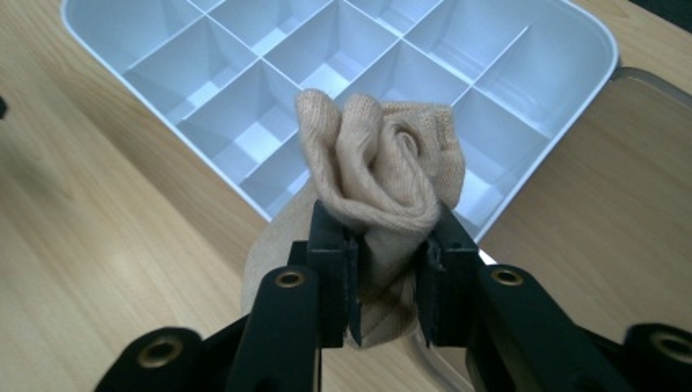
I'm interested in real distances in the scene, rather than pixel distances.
Kindly provide the distance between point column 186, row 110 and point column 97, row 90. Answer: 8.9cm
What depth does the camera see the sock at column 384, row 167 at? Answer: 8.4cm
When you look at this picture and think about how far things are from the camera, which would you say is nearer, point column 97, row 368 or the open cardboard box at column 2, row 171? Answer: Not in frame
For this image, determine the depth of point column 638, row 142. Answer: 28.3cm
